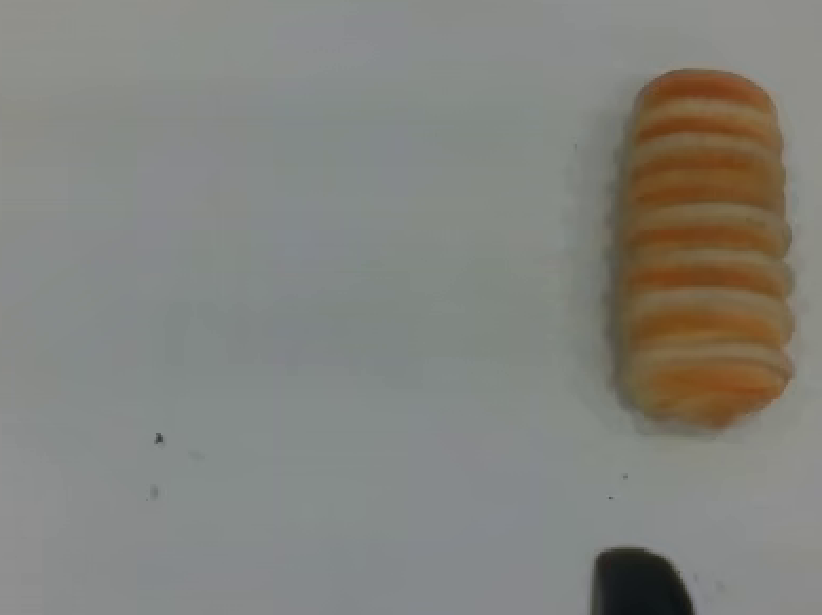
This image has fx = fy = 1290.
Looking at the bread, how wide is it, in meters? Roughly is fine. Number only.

0.06

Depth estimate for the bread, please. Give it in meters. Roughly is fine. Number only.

0.47

